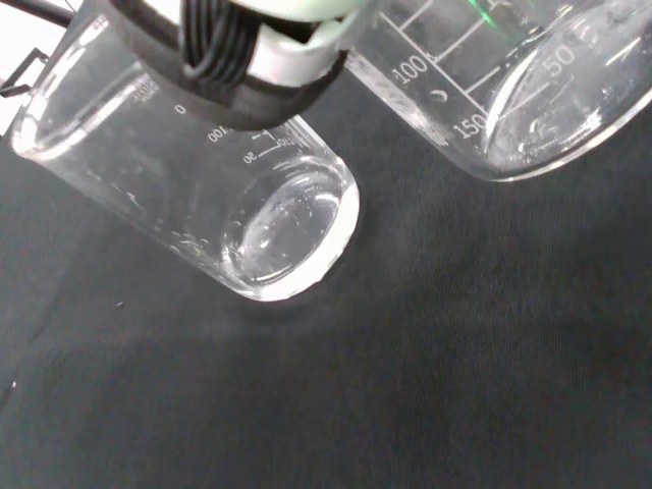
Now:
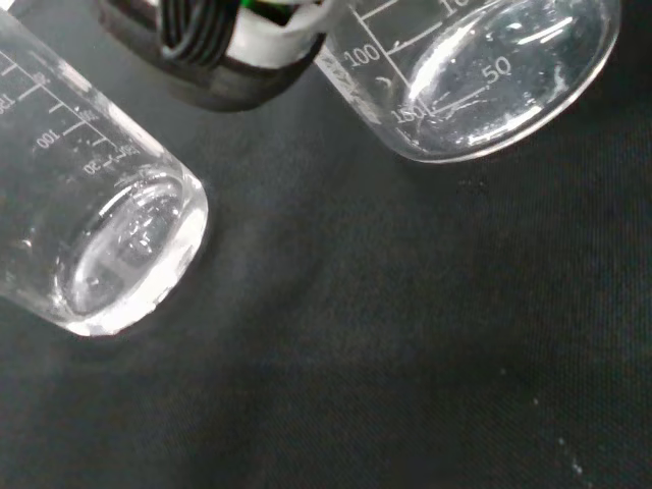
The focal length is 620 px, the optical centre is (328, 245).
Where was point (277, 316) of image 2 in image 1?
[449, 282]
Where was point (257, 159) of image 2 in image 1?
[399, 149]
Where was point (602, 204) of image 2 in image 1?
out of view
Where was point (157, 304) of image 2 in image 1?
[323, 274]
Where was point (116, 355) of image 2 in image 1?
[293, 317]
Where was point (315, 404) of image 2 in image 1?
[502, 352]
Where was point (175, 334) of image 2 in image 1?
[349, 299]
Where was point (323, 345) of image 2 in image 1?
[500, 305]
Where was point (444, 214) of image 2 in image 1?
[601, 195]
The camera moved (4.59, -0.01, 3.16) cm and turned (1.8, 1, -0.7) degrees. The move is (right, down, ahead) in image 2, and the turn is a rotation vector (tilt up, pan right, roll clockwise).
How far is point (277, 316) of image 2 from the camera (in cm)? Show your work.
Match in image 1: (449, 282)
Lens distortion: small
Without the rotation = (449, 282) rotated by (-1.8, -1, 0.7) degrees = (438, 303)
Disparity in x = 438 - 277 = 161 px
Pixels from centre = 438 - 328 = 110 px
Depth = (focal length * move right - pixels from centre * move ahead) / disparity = (620 * 4.59 - 110 * 3.16) / 161 = (2845.8 - 347.6) / 161 = 2498.2 / 161 = 15.5 cm
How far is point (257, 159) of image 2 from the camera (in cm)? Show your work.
Match in image 1: (399, 149)
Lens distortion: small
Without the rotation = (399, 149) rotated by (-1.8, -1, 0.7) degrees = (389, 170)
Disparity in x = 389 - 257 = 132 px
Pixels from centre = 389 - 328 = 61 px
Depth = (focal length * move right - pixels from centre * move ahead) / disparity = (620 * 4.59 - 61 * 3.16) / 132 = (2845.8 - 192.76) / 132 = 2653.04 / 132 = 20.1 cm
